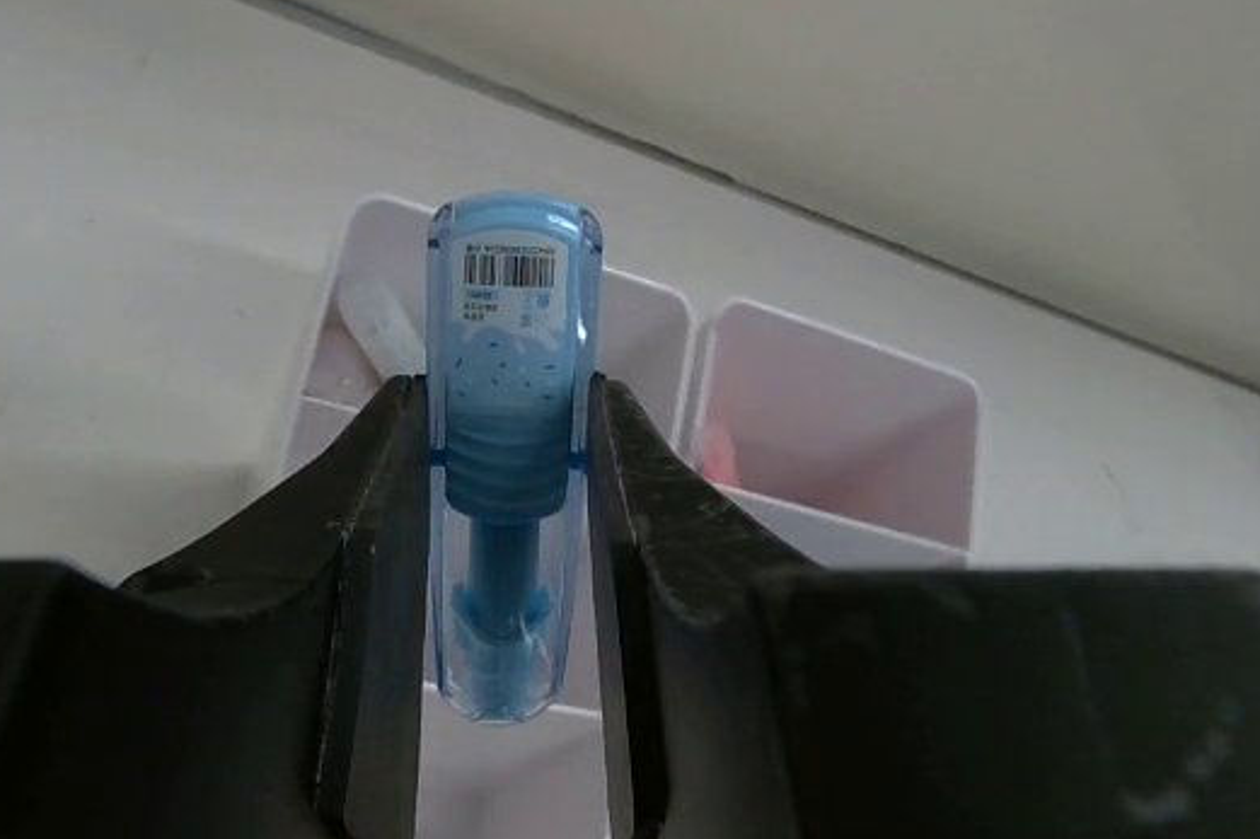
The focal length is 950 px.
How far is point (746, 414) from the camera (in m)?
0.294
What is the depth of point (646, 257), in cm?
46.6
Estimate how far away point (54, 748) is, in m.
0.039
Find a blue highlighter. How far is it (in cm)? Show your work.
Location: (513, 257)
Edge pixels: (502, 722), (516, 195)
Apparent size = sqrt((516 - 502)**2 + (722 - 195)**2) = 527 px
Actual size ~ 8.2 cm
Depth = focal length * actual size / apparent size = 950 * 8.2 / 527 = 14.8 cm
